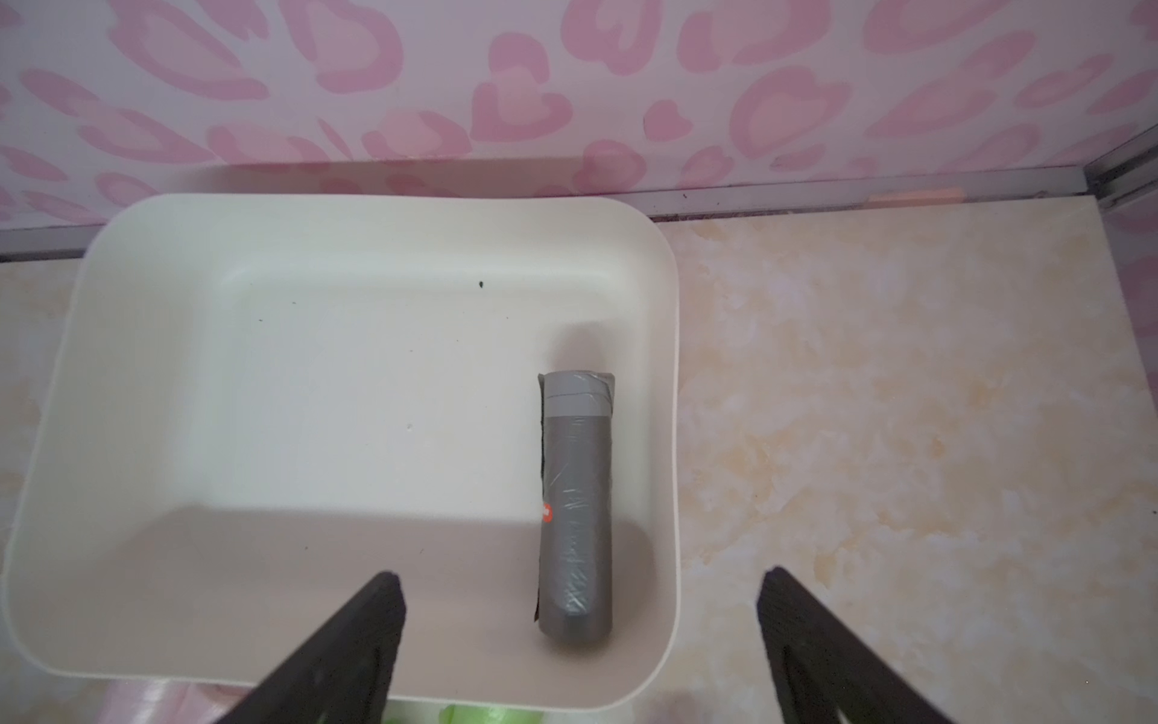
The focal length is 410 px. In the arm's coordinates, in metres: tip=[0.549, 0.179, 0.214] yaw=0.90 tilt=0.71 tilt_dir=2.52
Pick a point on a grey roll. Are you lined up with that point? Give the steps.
Grey roll: at (575, 502)
Spot straight below the gripper: (587, 522)
Offset right in the picture ≈ -0.007 m
Offset up in the picture ≈ 0.011 m
Picture right, in the arm's axes = (cos(yaw), sin(yaw)) = (cos(0.90), sin(0.90)) = (0.622, 0.783)
Picture up, in the arm's axes = (-sin(yaw), cos(yaw)) = (-0.783, 0.622)
Move = offset right * picture right + offset up * picture up = -0.007 * (0.622, 0.783) + 0.011 * (-0.783, 0.622) = (-0.013, 0.001) m
New position = tip + move = (0.549, 0.179) + (-0.013, 0.001) = (0.536, 0.180) m
Distance to move = sqrt((-0.013)^2 + 0.001^2) = 0.013 m
Lined up (within 0.02 m)? 0.013 < 0.02, so yes
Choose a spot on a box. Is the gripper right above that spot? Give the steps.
Box: at (157, 263)
Spot straight below the gripper: (587, 522)
Offset right in the picture ≈ -0.281 m
Offset up in the picture ≈ 0.148 m
Picture right, in the arm's axes = (cos(yaw), sin(yaw)) = (cos(0.90), sin(0.90)) = (0.622, 0.783)
Picture up, in the arm's axes = (-sin(yaw), cos(yaw)) = (-0.783, 0.622)
Move = offset right * picture right + offset up * picture up = -0.281 * (0.622, 0.783) + 0.148 * (-0.783, 0.622) = (-0.291, -0.128) m
New position = tip + move = (0.549, 0.179) + (-0.291, -0.128) = (0.258, 0.051) m
Distance to move = sqrt((-0.291)^2 + (-0.128)^2) = 0.318 m
Lined up (within 0.02 m)? 0.318 >= 0.02, so no
